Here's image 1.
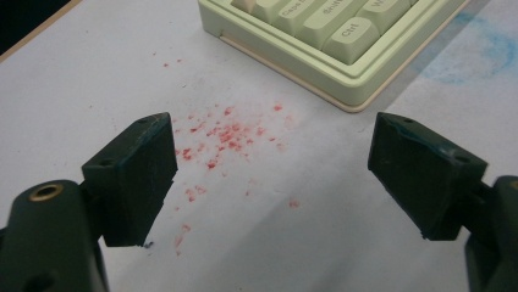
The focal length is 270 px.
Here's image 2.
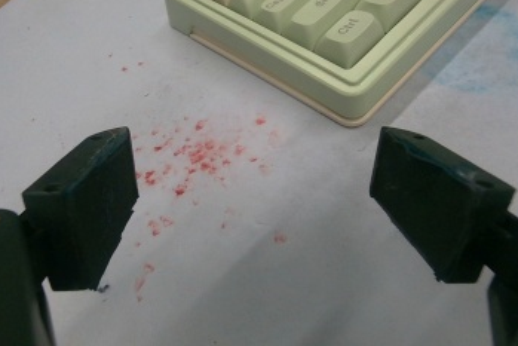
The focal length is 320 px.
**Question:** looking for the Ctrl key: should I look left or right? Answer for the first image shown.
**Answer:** right

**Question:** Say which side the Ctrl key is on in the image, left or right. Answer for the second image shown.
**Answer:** right

